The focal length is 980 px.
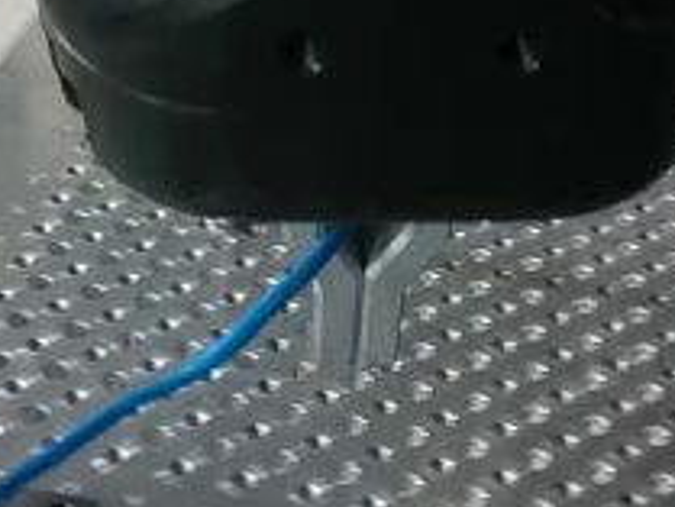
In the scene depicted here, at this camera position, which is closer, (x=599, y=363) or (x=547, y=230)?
(x=599, y=363)

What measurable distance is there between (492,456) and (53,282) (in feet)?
0.55

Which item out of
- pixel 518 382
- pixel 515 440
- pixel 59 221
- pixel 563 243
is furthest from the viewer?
pixel 563 243

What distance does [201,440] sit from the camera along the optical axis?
306mm

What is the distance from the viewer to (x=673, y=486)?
0.32 meters

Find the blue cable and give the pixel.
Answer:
(121, 411)

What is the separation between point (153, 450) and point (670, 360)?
18.9cm

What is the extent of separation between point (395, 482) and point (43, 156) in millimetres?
211

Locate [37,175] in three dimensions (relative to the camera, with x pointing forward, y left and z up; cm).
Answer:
(40.0, 12.4, 3.2)

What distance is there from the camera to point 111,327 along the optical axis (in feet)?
1.11

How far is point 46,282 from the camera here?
13.96 inches

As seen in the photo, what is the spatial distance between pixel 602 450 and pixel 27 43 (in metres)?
0.33

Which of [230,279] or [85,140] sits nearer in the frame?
[230,279]

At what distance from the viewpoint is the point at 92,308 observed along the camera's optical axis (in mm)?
345

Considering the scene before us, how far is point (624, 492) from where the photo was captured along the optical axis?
0.31 metres

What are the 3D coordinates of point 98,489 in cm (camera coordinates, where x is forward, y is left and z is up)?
(28.8, 7.1, -7.0)

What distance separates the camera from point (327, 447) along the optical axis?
0.31m

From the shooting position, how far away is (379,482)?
11.94 inches
